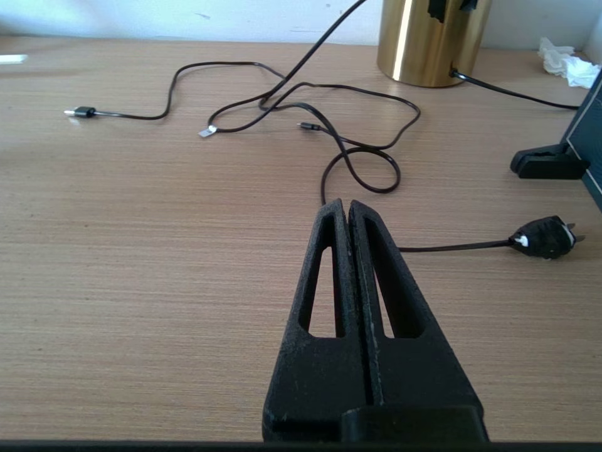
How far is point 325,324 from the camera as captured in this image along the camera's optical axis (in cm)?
26.7

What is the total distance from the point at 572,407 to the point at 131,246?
0.32 metres

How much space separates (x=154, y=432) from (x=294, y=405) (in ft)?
0.63

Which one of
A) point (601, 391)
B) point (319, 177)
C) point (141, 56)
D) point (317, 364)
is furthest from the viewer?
point (141, 56)

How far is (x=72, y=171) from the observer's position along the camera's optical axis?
37.5 centimetres

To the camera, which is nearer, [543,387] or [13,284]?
[543,387]

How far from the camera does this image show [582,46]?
550mm

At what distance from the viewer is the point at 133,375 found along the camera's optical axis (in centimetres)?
24.5

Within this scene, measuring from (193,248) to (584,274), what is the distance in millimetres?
301

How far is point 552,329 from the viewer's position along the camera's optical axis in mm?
269

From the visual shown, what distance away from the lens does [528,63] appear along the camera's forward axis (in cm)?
52.6

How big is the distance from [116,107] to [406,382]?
464mm

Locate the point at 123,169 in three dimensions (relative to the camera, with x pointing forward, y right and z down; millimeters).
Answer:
(377, -163, -52)

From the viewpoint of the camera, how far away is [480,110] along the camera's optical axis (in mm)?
452

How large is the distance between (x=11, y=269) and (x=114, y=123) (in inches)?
7.38

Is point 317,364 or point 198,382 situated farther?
point 198,382

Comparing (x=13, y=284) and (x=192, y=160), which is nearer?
(x=13, y=284)

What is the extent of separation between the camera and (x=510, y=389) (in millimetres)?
241

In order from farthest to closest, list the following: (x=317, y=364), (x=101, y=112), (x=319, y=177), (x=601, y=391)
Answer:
(x=101, y=112)
(x=319, y=177)
(x=601, y=391)
(x=317, y=364)

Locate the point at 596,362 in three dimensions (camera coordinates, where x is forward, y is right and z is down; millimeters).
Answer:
(252, 191, 88)

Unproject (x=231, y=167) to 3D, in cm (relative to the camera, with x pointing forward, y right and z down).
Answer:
(38.0, -6.4, -5.5)

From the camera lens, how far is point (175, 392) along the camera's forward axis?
0.24m

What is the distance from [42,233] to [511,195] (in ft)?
1.31
